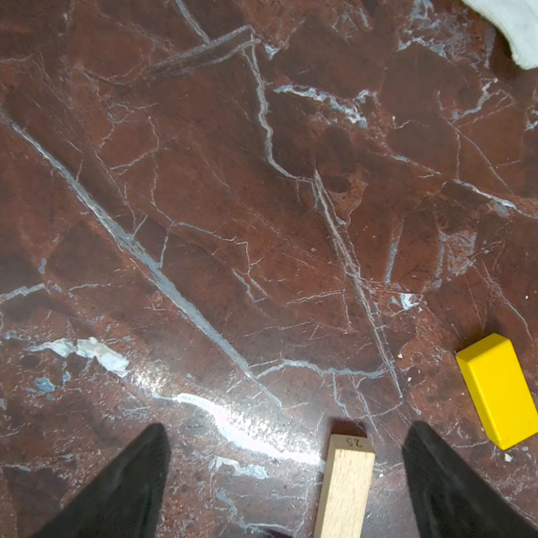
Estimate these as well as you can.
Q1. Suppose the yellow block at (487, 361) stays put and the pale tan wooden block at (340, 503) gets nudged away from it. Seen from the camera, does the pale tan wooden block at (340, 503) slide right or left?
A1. Left.

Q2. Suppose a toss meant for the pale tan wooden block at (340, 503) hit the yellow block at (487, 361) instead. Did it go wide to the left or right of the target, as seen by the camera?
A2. Right.

